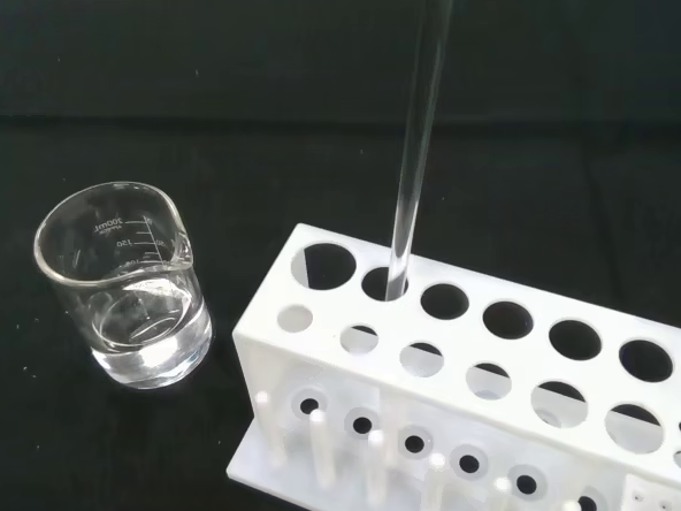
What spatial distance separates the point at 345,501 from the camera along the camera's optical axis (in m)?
0.342

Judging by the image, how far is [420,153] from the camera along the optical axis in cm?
24.3

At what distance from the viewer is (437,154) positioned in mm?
501

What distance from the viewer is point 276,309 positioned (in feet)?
1.031

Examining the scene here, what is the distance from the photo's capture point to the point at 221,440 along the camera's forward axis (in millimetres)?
370

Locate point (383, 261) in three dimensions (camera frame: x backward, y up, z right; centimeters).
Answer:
(-33.0, -0.3, 2.0)

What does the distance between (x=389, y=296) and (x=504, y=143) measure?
23.6 cm

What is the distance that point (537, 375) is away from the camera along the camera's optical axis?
287mm

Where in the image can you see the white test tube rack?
(479, 383)

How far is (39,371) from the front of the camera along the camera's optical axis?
15.82 inches

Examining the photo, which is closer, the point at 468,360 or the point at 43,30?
the point at 468,360

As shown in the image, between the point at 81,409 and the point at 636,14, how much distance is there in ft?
1.750

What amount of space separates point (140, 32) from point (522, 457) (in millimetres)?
476

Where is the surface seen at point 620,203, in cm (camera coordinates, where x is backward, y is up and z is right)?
(-46.4, 3.4, 18.4)

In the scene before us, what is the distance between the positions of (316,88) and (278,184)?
0.359 ft

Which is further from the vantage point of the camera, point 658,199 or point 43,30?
point 43,30

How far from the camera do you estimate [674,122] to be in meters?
0.513

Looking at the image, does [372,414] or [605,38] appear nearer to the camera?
[372,414]

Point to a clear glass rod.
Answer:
[418,129]
